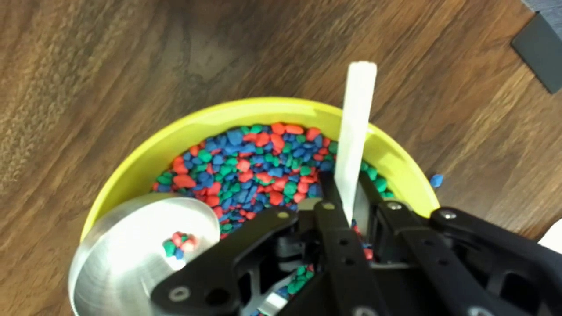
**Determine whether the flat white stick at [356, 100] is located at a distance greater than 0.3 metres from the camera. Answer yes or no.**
no

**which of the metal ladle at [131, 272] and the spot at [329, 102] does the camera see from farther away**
the spot at [329, 102]

